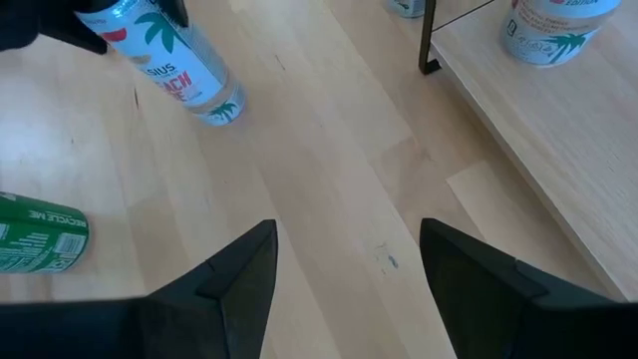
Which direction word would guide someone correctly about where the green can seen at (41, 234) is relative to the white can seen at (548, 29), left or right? left
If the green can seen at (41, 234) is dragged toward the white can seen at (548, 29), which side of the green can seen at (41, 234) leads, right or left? right
